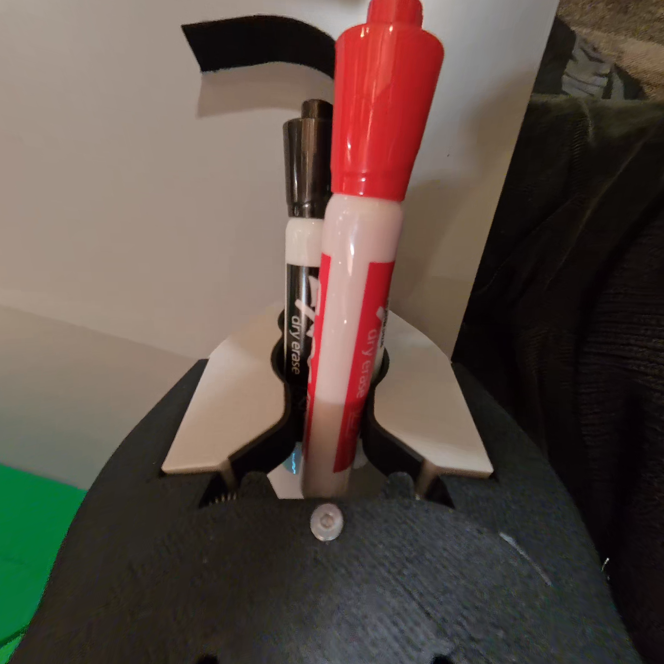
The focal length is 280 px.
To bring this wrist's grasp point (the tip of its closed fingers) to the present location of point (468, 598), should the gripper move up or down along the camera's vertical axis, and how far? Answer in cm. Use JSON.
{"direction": "down", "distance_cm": 4.9}

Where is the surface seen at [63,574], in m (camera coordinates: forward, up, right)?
(0.047, -0.041, -0.045)

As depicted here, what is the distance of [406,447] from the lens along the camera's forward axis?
67mm

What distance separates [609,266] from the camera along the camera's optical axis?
18.4 cm

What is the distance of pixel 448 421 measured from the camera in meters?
0.073

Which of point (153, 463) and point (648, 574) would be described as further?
point (648, 574)

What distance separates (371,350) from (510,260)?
0.204 m

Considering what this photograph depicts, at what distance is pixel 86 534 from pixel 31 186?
0.693 ft

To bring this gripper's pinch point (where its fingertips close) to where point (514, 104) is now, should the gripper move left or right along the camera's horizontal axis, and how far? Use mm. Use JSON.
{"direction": "right", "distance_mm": 99}

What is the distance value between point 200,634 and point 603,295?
238 mm

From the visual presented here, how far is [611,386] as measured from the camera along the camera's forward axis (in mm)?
157

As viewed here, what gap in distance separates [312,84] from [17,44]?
0.587 ft

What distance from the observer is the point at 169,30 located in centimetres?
16.0

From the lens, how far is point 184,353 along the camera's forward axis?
0.515ft

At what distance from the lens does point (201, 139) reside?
15.8 cm

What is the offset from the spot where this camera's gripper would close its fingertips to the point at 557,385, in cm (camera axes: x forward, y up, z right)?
(4.4, -4.5, 15.4)

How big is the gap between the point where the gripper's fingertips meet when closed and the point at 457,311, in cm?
6.9

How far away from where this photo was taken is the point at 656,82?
0.810m

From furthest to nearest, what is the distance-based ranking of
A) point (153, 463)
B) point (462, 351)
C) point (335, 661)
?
1. point (462, 351)
2. point (153, 463)
3. point (335, 661)

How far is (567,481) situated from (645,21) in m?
1.407

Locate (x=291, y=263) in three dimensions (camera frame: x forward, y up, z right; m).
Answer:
(0.083, 0.020, -0.012)

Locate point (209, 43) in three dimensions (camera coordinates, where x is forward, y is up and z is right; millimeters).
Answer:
(145, 151, -64)

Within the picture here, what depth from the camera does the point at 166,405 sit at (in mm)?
77

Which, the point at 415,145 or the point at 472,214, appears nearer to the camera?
the point at 415,145

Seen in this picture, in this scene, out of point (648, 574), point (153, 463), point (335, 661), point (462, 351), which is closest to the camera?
point (335, 661)

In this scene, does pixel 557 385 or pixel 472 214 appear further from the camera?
pixel 557 385

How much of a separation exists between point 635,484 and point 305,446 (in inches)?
7.30
